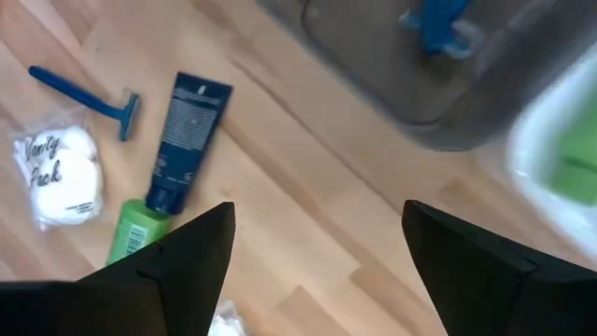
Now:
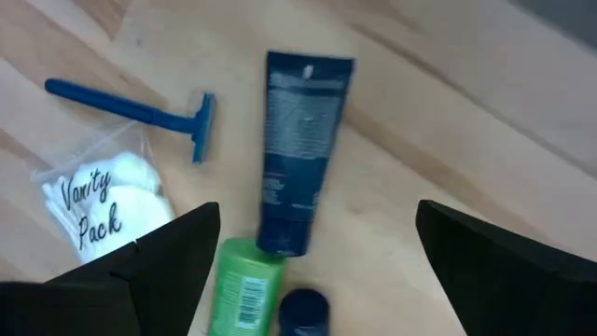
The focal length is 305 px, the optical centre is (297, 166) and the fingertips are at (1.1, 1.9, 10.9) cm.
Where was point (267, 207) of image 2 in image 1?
[155, 178]
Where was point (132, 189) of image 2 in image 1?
[73, 153]
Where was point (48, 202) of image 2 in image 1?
[15, 154]
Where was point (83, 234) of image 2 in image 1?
[33, 180]
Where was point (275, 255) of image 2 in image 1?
[157, 213]
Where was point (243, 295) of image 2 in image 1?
[130, 237]
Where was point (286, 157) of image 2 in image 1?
[172, 145]
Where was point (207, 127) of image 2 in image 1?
[131, 117]
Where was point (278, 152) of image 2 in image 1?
[168, 141]
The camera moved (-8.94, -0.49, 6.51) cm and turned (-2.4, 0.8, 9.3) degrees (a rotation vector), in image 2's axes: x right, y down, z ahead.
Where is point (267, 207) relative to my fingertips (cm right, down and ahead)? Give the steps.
Match in image 1: (155, 178)
Lens distortion: small
Without the rotation = (155, 178) rotated by (2.4, -0.8, -9.3) degrees = (153, 189)
Shift in x = 153 − 267 = -114 px
Pixels from centre = 153 − 297 = -144 px
Depth = (focal length × move right − pixels from centre × move ahead) / shift = (305 × (-8.94) − (-144) × 6.51) / (-114) = (-2726.7 − (-937.44)) / (-114) = -1789.26 / (-114) = 15.7 cm
Right of the camera = (x − centre x) × depth / focal length = (267 − 297) × 15.7 / 305 = -1.5 cm
Down from the camera = (y − centre y) × depth / focal length = (207 − 166) × 15.7 / 305 = 2.1 cm
From the fingertips = (right, down, depth) − fingertips = (-1.5, 2.1, 15.7) − (1.1, 1.9, 10.9) = (-2.6, 0.2, 4.8) cm
Would the fingertips close on that exact spot? no
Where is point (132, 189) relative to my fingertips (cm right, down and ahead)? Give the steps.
Match in image 1: (73, 153)
Lens distortion: small
Without the rotation = (73, 153) rotated by (2.4, -0.8, -9.3) degrees = (66, 177)
Shift in x = 66 − 132 = -66 px
Pixels from centre = 66 − 297 = -231 px
Depth = (focal length × move right − pixels from centre × move ahead) / shift = (305 × (-8.94) − (-231) × 6.51) / (-66) = (-2726.7 − (-1503.81)) / (-66) = -1222.89 / (-66) = 18.5 cm
Right of the camera = (x − centre x) × depth / focal length = (132 − 297) × 18.5 / 305 = -10.0 cm
Down from the camera = (y − centre y) × depth / focal length = (189 − 166) × 18.5 / 305 = 1.4 cm
From the fingertips = (right, down, depth) − fingertips = (-10.0, 1.4, 18.5) − (1.1, 1.9, 10.9) = (-11.1, -0.5, 7.6) cm
Would the fingertips close on that exact spot? no
